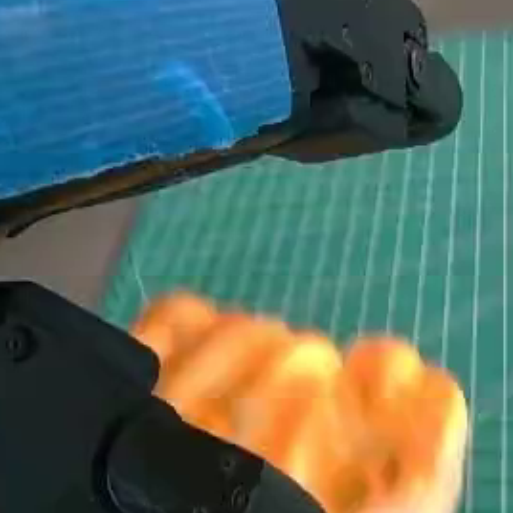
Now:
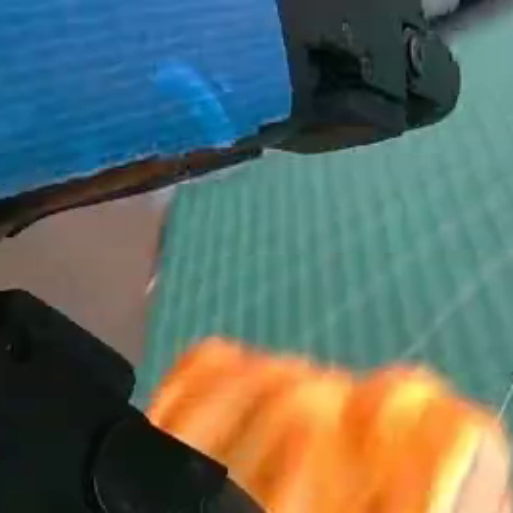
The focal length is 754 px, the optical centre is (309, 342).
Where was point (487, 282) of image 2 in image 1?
[466, 323]
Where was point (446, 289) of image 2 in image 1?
[428, 313]
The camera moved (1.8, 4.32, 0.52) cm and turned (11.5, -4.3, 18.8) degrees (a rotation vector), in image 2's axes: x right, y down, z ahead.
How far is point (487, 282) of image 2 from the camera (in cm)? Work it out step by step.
Match in image 1: (466, 323)
Lens distortion: small
Corrected for the turn = (466, 323) rotated by (-11.5, 4.3, -18.8) degrees = (537, 413)
Shift in y = 413 - 282 = 131 px
Pixels from centre = 413 - 342 = 71 px
Depth = (focal length * move down - pixels from centre * move ahead) / shift = (754 * 4.32 - 71 * 0.52) / 131 = (3257.28 - 36.92) / 131 = 3220.36 / 131 = 24.6 cm
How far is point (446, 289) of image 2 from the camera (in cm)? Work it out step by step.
Match in image 1: (428, 313)
Lens distortion: small
Corrected for the turn = (428, 313) rotated by (-11.5, 4.3, -18.8) degrees = (496, 416)
Shift in y = 416 - 289 = 127 px
Pixels from centre = 416 - 342 = 74 px
Depth = (focal length * move down - pixels from centre * move ahead) / shift = (754 * 4.32 - 74 * 0.52) / 127 = (3257.28 - 38.48) / 127 = 3218.8 / 127 = 25.3 cm
